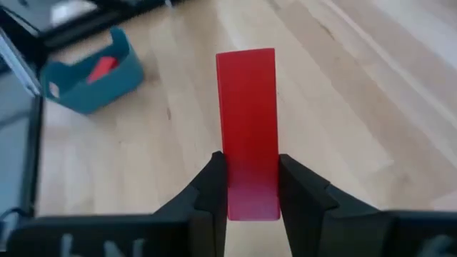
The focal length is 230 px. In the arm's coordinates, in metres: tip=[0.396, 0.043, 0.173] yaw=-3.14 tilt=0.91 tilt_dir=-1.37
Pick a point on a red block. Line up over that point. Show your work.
Red block: at (247, 128)
Where the gripper would land: (249, 166)
Error right in the picture ≈ 0.003 m
Error up in the picture ≈ 0.009 m
Picture right, in the arm's axes = (cos(yaw), sin(yaw)) = (cos(-3.14), sin(-3.14)) = (-1.000, -0.002)
Picture up, in the arm's axes = (-sin(yaw), cos(yaw)) = (0.002, -1.000)
Move = error right · picture right + error up · picture up = 0.003 · (-1.000, -0.002) + 0.009 · (0.002, -1.000) = (-0.003, -0.009) m
Target = tip + move = (0.396, 0.043) + (-0.003, -0.009) = (0.393, 0.034) m
Distance to move = √((-0.003)² + (-0.009)²) = 0.009 m
Lined up before the move (within 0.02 m)? 0.009 < 0.02, so yes
